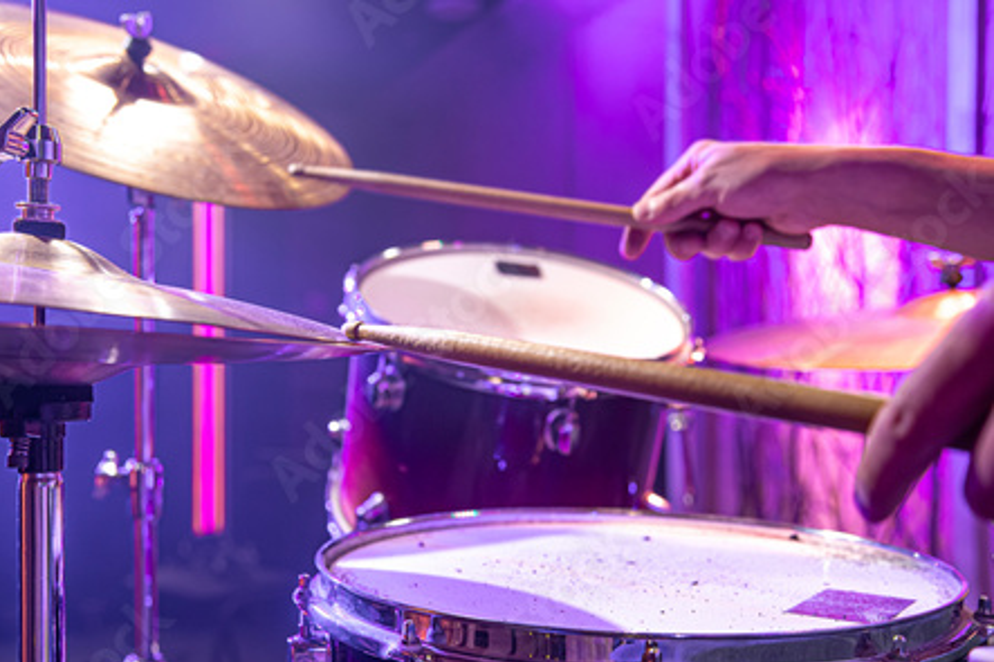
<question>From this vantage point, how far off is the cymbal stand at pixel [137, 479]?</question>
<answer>I'd say 139.9 centimeters.</answer>
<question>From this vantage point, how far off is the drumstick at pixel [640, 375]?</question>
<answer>I'd say 66.2 centimeters.</answer>
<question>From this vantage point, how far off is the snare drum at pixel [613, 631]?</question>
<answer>I'd say 79.1 centimeters.</answer>
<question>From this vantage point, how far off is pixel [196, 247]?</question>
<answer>I'd say 187.4 centimeters.</answer>
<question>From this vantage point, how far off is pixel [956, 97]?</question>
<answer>I'd say 153.9 centimeters.</answer>
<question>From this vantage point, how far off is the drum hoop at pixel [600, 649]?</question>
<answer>I'd say 79.3 centimeters.</answer>
